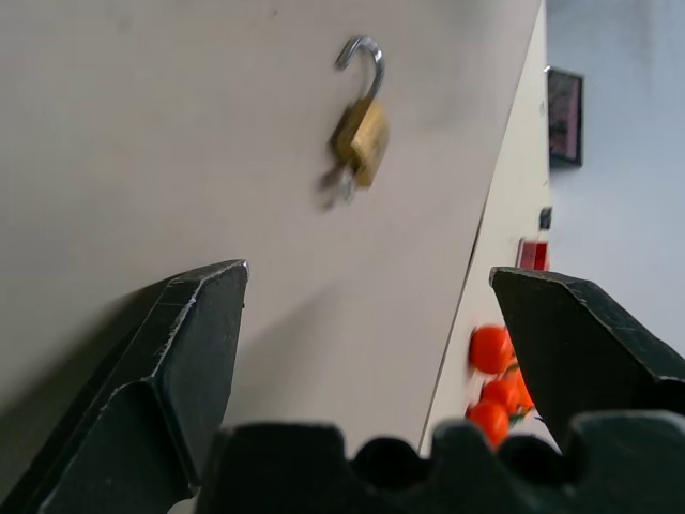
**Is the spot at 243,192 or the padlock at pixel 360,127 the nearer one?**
The spot at 243,192 is closest.

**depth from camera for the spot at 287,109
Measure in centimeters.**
That's 11.3 cm.

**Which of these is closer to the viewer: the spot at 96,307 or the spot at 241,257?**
Pretty sure it's the spot at 96,307.

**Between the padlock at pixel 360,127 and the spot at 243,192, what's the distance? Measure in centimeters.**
Approximately 4.6 cm.

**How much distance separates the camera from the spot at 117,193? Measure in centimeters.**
Its depth is about 7.8 cm.

